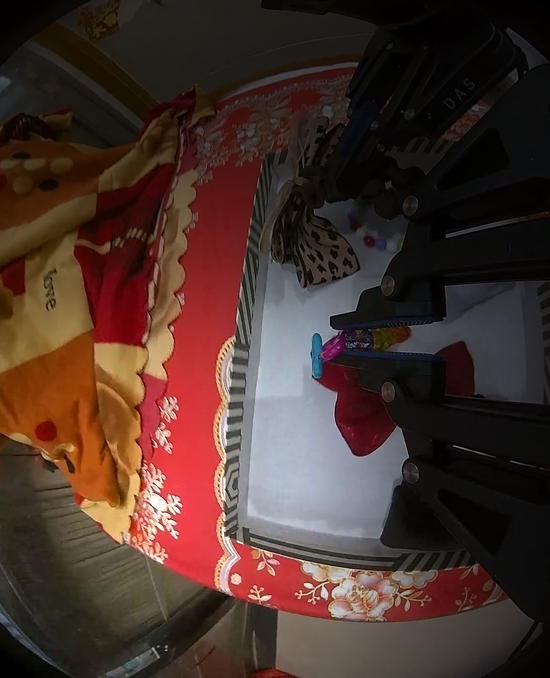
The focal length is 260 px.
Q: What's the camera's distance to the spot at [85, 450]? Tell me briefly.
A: 24 cm or so.
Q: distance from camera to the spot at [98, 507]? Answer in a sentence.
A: It's 24 cm away.
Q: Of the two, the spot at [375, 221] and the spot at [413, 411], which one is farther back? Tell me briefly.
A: The spot at [375, 221], I'd say.
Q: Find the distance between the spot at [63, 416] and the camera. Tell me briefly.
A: Looks like 22 cm.
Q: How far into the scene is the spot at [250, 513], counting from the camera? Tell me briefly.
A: 18 cm.
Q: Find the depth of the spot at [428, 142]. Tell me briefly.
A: Maybe 15 cm.
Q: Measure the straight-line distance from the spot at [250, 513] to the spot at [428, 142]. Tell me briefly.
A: Roughly 35 cm.
